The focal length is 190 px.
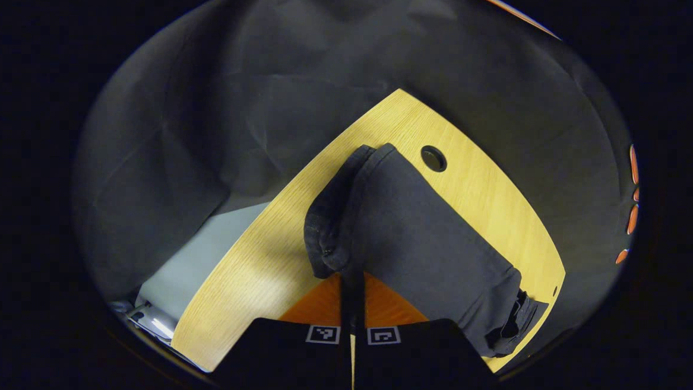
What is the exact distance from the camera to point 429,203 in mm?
243

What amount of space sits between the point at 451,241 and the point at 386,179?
5.25 inches

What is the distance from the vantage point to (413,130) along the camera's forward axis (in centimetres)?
30.5

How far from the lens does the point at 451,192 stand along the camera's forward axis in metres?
0.27

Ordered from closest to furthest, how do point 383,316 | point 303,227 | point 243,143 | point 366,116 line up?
point 383,316, point 303,227, point 366,116, point 243,143

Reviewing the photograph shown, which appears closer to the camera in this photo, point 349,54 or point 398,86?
point 349,54

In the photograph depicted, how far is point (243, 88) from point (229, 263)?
43.0cm

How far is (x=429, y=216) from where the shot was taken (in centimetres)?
23.4

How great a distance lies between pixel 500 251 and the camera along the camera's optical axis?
260 millimetres

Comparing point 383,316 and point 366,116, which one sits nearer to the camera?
point 383,316

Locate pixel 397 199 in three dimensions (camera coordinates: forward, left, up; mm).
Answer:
(234, -65, -6)

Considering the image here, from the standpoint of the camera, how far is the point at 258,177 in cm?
67.7

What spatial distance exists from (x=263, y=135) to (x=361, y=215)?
0.46m

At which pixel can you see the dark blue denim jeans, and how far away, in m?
(425,238), 0.221 m

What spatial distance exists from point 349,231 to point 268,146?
49.2cm

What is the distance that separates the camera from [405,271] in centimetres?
20.1

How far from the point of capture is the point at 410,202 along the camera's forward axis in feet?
0.78

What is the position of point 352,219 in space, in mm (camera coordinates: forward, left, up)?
(211, -7, -32)
